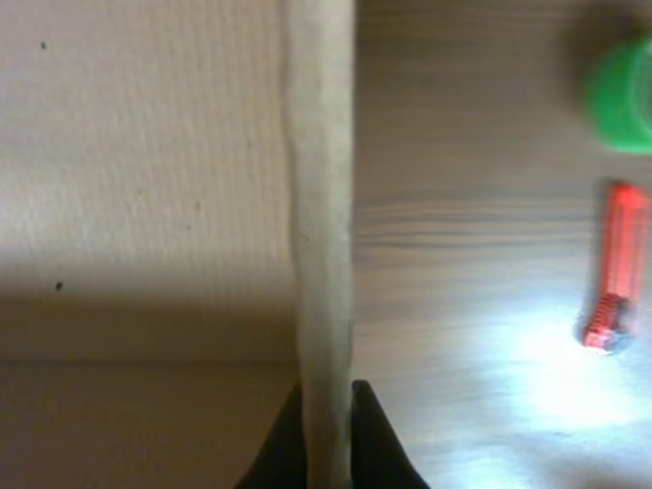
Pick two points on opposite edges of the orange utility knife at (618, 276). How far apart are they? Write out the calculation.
Actual size ≈ 15.1 cm
Opposite edges: (604, 353), (635, 186)
Size in pixels = √((635 - 604)² + (353 - 186)²) = 170 px
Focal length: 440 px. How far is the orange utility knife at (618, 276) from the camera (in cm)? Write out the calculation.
Distance from the camera = focal length · actual size / size in pixels = 440 · 15.1 / 170 = 39.1 cm
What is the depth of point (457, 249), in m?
0.36
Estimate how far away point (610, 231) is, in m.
0.38
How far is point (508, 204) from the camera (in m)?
0.36
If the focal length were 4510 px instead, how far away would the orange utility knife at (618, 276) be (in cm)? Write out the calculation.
Distance from the camera = focal length · actual size / size in pixels = 4510 · 15.1 / 170 = 400.6 cm
